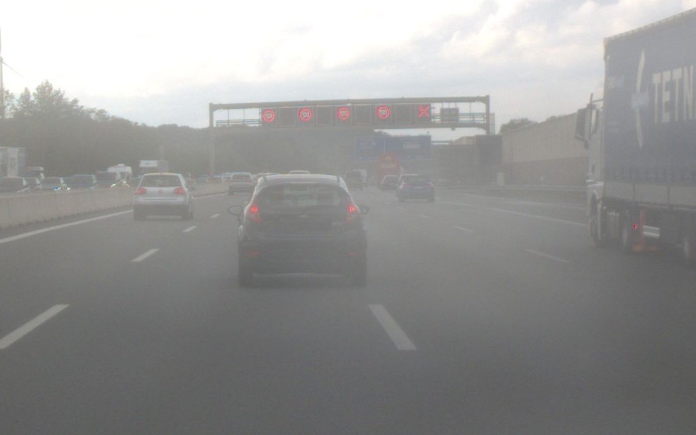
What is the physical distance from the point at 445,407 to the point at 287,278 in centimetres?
1291

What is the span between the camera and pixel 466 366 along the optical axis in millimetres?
16569

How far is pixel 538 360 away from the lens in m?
17.3

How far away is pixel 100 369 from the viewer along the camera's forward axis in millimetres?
16328

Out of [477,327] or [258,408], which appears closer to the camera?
[258,408]

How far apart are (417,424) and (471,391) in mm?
1919

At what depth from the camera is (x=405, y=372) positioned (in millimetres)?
16230

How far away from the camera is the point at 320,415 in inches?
521

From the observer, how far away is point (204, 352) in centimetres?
1782

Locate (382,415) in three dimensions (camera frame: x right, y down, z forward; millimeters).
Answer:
(215, 1224, 13459)

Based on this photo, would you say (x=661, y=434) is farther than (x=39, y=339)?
No

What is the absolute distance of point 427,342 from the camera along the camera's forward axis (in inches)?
752

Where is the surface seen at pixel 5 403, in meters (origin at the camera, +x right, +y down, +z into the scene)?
(-2.22, 1.20, 13.90)

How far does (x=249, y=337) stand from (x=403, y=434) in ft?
23.2

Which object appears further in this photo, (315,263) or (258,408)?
(315,263)

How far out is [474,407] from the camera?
45.4 feet

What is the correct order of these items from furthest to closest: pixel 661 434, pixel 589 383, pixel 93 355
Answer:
pixel 93 355
pixel 589 383
pixel 661 434

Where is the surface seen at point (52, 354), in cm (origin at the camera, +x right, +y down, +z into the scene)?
(-243, 112, 1768)

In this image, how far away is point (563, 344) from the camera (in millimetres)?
18983

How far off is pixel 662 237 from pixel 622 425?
2526 centimetres

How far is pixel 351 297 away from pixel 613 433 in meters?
13.0

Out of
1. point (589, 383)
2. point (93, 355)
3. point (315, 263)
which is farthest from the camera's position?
point (315, 263)

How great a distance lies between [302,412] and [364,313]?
8913 millimetres
